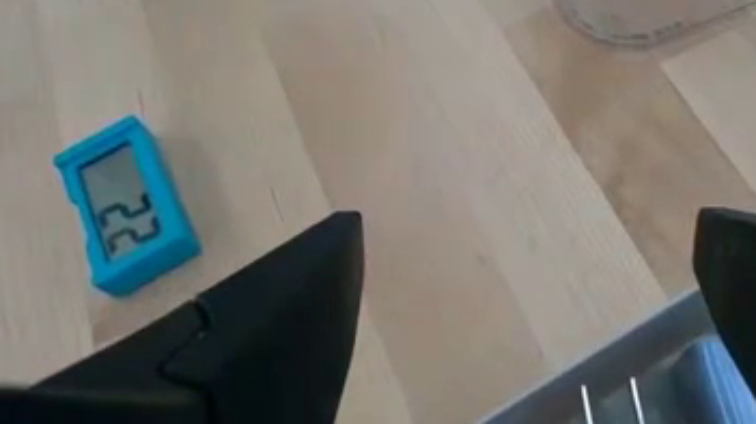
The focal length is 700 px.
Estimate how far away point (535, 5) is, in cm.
30.4
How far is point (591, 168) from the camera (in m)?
0.263
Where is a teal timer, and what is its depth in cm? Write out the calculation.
Location: (119, 184)
Endpoints: (82, 224), (174, 186)
Span in pixels = √((174 - 82)² + (224 - 186)²) = 100 px
Real span ≈ 3.5 cm
Depth = focal length · real span / span in pixels = 700 · 3.5 / 100 = 24.5 cm
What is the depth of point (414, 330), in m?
0.239
